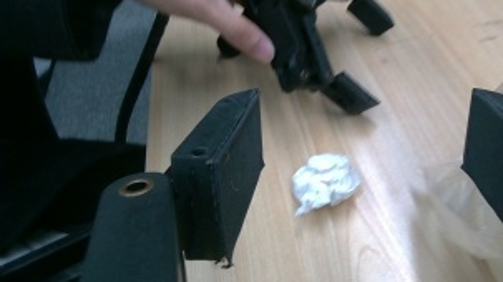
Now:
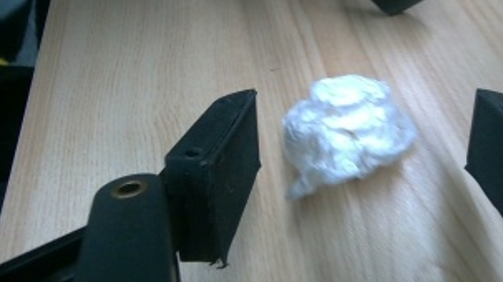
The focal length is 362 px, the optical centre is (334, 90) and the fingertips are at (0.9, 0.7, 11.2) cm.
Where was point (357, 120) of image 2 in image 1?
[330, 176]
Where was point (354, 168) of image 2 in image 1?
[328, 199]
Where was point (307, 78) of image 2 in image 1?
[305, 153]
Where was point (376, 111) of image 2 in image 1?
[340, 172]
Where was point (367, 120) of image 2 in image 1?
[335, 176]
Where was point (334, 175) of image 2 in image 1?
[319, 203]
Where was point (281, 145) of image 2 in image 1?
[291, 190]
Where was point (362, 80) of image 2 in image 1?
[334, 156]
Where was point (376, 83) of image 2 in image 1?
[340, 157]
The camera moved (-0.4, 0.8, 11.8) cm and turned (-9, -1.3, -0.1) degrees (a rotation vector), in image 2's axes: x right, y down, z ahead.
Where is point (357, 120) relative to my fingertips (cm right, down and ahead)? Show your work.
In image 1: (330, 176)
Lens distortion: small, but there's too little parallax to triangulate reliably
Depth: about 11.2 cm
Right of the camera = (x - centre x) * depth / focal length = (357 - 334) * 11.2 / 362 = 0.7 cm
Down from the camera = (y - centre y) * depth / focal length = (120 - 90) * 11.2 / 362 = 0.9 cm
From the fingertips = (right, down, depth) - fingertips = (0.7, 0.9, 11.2) - (0.9, 0.7, 11.2) = (-0.2, 0.2, 0.0) cm
Would closing now pinch that exact spot? yes
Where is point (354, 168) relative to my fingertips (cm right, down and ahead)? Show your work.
In image 1: (328, 199)
Lens distortion: small
With the camera's turn undone = (328, 199) rotated by (9, 1.3, 0.1) degrees = (336, 139)
Parallax in y = 139 - 168 = -29 px
Pixels from centre = 139 - 90 = 49 px
Depth = (focal length * move down - pixels from centre * move ahead) / parallax = (362 * 0.8 - 49 * 11.8) / (-29) = (289.6 - 578.2) / (-29) = -288.6 / (-29) = 10.0 cm
Right of the camera = (x - centre x) * depth / focal length = (354 - 334) * 10.0 / 362 = 0.6 cm
Down from the camera = (y - centre y) * depth / focal length = (168 - 90) * 10.0 / 362 = 2.2 cm
From the fingertips = (right, down, depth) - fingertips = (0.6, 2.2, 10.0) - (0.9, 0.7, 11.2) = (-0.3, 1.5, -1.2) cm
Would closing now pinch that exact spot? maybe
